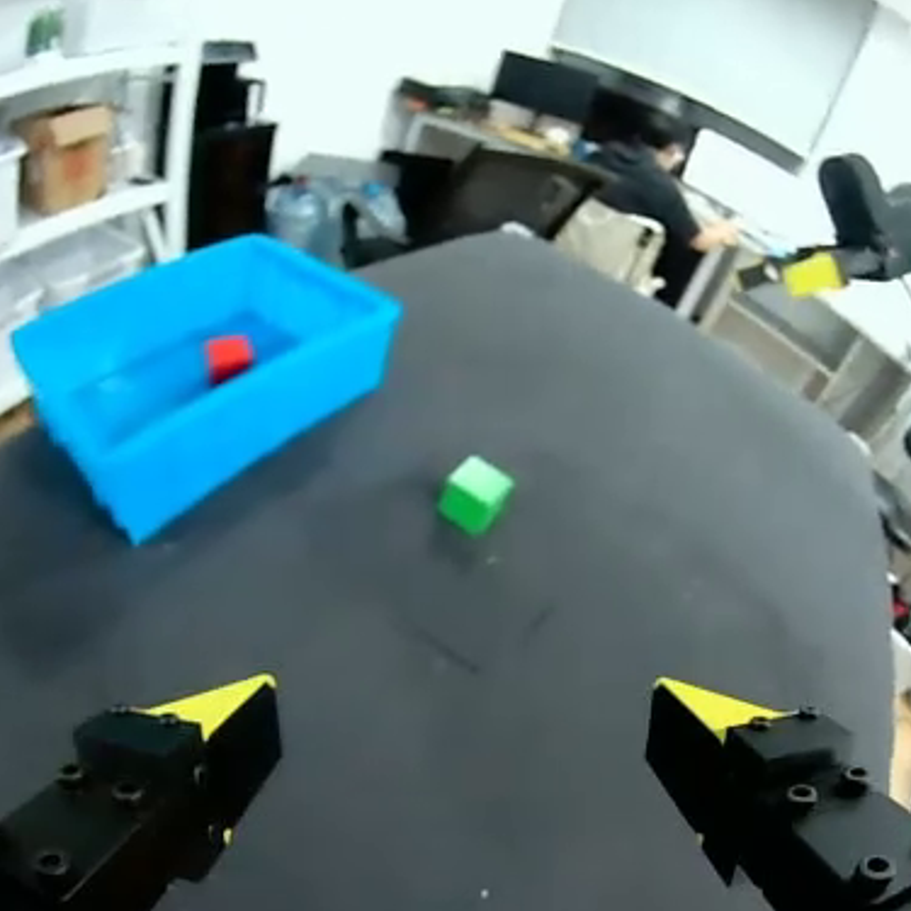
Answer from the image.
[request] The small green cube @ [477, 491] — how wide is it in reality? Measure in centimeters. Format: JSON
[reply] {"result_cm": 3.5}
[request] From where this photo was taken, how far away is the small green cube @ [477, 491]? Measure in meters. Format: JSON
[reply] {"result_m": 0.297}
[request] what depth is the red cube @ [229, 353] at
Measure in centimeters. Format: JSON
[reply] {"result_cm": 31.4}
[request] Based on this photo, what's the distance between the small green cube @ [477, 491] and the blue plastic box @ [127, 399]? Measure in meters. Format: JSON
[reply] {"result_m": 0.253}
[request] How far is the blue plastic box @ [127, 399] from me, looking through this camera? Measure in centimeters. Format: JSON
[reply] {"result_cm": 30.0}
